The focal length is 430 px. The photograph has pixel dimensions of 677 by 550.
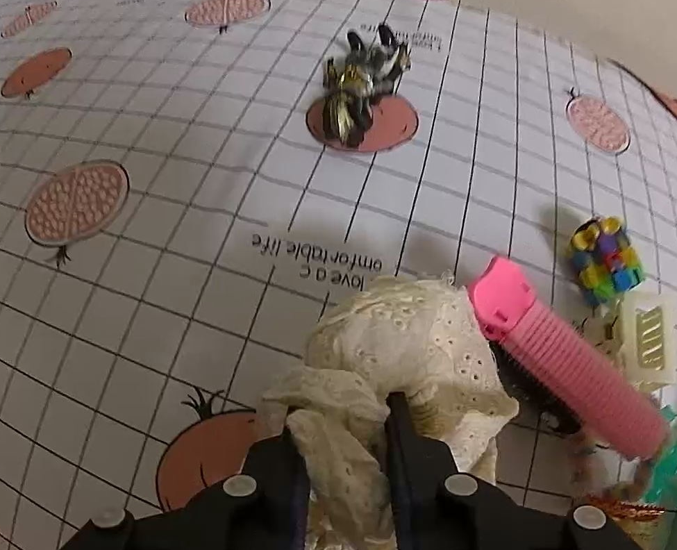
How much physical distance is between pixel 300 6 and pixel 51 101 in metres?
0.22

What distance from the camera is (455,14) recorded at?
1.081 ft

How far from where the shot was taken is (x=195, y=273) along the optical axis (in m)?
0.20

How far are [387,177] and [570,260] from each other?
0.390 feet

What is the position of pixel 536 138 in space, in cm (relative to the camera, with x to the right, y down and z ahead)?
(13.8, -9.7, 26.7)

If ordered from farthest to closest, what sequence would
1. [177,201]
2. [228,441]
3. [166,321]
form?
1. [177,201]
2. [166,321]
3. [228,441]

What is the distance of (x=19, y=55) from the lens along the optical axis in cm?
28.7

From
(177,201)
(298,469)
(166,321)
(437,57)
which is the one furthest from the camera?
(437,57)

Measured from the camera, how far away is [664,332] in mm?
177

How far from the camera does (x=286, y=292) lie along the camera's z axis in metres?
0.20

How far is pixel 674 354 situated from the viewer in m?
0.17

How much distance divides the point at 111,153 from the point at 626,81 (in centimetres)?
45.5

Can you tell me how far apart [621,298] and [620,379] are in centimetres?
7.1

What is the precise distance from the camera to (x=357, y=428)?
0.316 ft

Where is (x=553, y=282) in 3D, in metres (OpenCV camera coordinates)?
(0.121, 0.003, 0.218)

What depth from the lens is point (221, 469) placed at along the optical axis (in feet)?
0.55

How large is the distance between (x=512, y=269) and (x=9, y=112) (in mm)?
372

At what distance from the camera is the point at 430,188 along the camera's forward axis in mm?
237

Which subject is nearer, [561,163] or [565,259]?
[565,259]

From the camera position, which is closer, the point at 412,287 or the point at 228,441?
the point at 412,287

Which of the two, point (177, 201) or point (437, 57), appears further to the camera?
point (437, 57)

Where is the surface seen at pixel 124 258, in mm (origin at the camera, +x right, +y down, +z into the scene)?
(-113, -10, 205)

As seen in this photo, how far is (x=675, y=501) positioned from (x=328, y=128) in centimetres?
30.0
